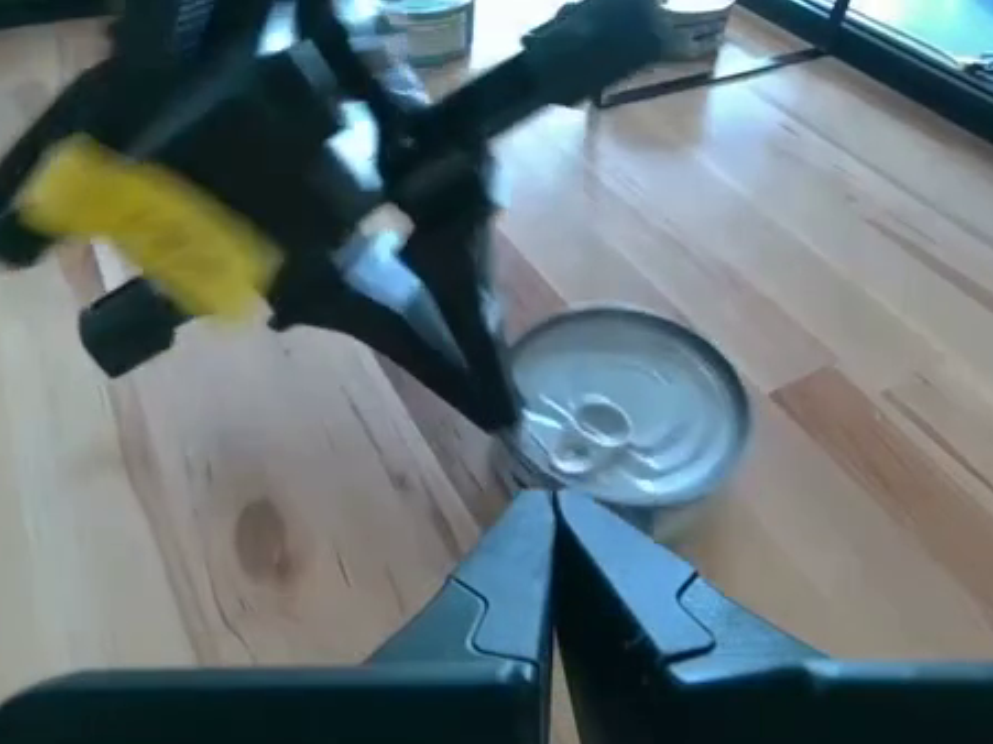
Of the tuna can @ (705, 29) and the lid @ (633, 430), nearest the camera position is the lid.
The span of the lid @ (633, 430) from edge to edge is eight centimetres.
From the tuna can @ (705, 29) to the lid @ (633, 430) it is thirty-five centimetres.
